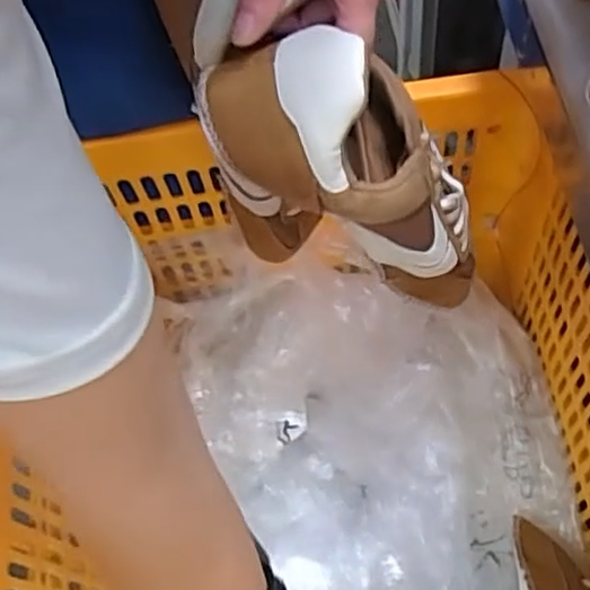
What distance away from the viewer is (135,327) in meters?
0.26

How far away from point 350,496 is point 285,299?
0.602 feet

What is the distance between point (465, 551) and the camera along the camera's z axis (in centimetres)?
57.8

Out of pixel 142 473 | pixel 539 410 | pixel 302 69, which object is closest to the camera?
pixel 142 473

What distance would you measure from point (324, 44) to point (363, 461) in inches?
14.51

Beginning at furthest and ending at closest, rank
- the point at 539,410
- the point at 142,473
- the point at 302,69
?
1. the point at 539,410
2. the point at 302,69
3. the point at 142,473

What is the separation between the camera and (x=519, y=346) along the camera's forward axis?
62.8 cm

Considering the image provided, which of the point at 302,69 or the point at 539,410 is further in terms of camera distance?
the point at 539,410

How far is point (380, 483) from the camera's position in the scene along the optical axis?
593 millimetres

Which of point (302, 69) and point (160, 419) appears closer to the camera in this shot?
point (160, 419)

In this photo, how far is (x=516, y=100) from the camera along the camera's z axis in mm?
529

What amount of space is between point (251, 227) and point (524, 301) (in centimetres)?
29.7

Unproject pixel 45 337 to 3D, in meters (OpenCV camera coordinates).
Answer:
(-0.073, 0.013, 0.232)

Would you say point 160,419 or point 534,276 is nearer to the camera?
point 160,419

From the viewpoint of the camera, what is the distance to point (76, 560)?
1.726 ft

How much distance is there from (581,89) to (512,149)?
19.3 centimetres

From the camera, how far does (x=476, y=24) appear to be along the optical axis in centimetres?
118.5

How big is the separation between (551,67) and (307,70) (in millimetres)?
167

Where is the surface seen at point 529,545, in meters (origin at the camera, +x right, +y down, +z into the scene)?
(0.184, 0.196, 0.549)

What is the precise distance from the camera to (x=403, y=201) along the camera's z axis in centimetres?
37.9

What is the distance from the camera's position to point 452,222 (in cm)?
43.4

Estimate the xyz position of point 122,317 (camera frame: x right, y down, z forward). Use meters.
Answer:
(-0.055, 0.008, 0.251)

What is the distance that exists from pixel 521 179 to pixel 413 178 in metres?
0.27
